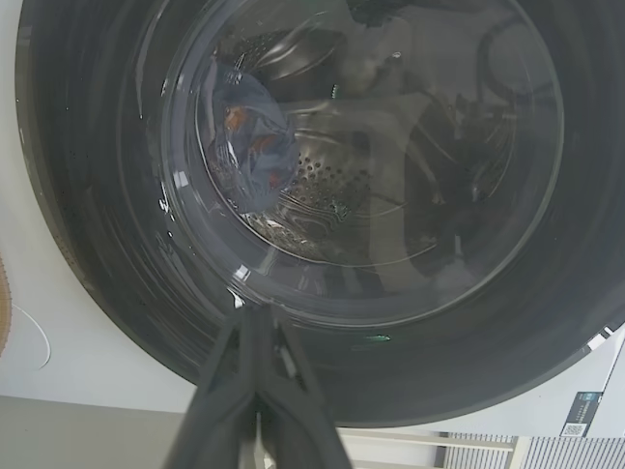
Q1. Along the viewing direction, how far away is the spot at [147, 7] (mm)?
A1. Depth: 279 mm.

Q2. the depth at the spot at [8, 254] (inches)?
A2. Close to 16.1 in.

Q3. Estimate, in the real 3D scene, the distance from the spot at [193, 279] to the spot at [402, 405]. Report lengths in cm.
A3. About 19.9 cm, straight-line.

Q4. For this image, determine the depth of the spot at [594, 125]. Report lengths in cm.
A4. About 29.1 cm.

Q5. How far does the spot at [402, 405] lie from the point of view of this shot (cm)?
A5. Roughly 39.1 cm from the viewpoint.

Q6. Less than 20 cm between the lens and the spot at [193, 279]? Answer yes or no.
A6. No

